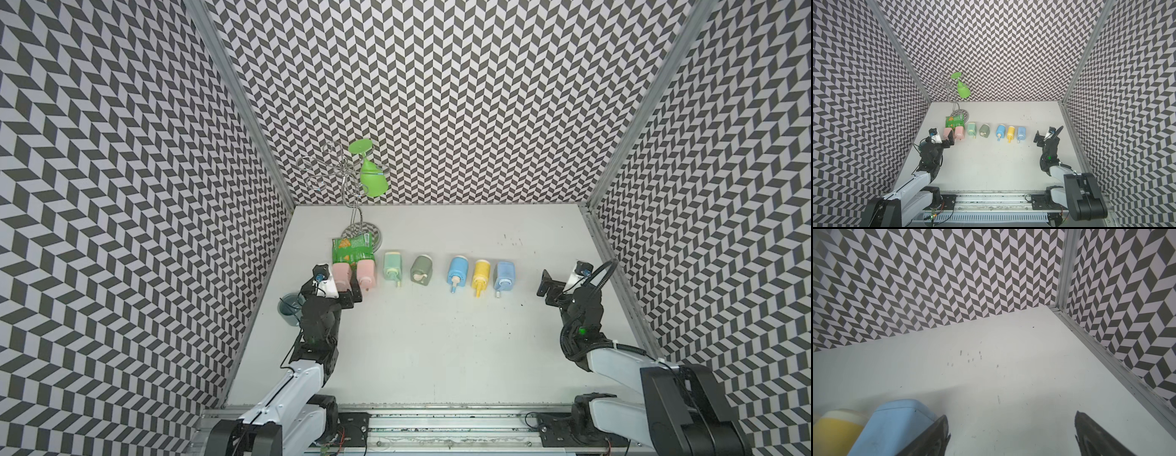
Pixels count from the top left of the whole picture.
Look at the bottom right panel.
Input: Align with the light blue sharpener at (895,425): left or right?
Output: That's left.
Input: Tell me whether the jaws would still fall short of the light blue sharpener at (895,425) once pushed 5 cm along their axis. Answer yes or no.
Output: no
